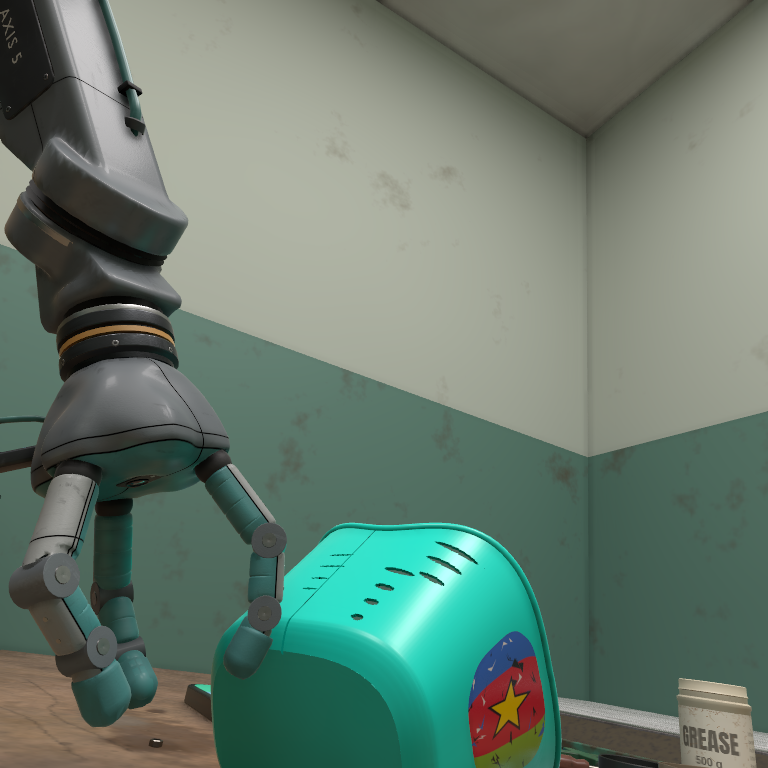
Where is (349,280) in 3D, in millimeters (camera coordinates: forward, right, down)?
(2003, -117, -350)

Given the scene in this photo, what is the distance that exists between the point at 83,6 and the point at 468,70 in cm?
267.4

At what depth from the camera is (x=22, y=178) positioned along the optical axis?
1.571m

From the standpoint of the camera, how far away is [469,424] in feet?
6.781

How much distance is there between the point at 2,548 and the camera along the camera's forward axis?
1.306m

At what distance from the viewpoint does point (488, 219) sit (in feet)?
8.044

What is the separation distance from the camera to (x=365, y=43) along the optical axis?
94.65 inches

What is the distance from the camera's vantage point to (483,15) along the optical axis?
251.5 cm

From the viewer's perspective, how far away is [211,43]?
2017 millimetres

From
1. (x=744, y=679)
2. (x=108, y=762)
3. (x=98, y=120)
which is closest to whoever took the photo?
(x=98, y=120)

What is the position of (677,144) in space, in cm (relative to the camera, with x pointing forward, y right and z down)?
(243.0, 120.3, -98.1)

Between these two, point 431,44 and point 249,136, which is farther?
point 431,44

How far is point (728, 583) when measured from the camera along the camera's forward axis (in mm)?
1690

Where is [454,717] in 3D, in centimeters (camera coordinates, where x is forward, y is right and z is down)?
(31.5, 3.7, 17.7)

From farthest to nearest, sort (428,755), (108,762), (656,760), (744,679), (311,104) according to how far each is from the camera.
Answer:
1. (311,104)
2. (744,679)
3. (656,760)
4. (108,762)
5. (428,755)

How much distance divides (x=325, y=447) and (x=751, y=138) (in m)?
1.861

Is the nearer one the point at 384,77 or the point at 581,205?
the point at 384,77

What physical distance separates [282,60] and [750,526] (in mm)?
2169

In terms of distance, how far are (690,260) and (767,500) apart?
93.7 cm

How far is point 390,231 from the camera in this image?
85.13 inches

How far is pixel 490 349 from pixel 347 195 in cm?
76.8

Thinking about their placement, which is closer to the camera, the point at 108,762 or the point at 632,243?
the point at 108,762

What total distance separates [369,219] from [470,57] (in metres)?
1.148
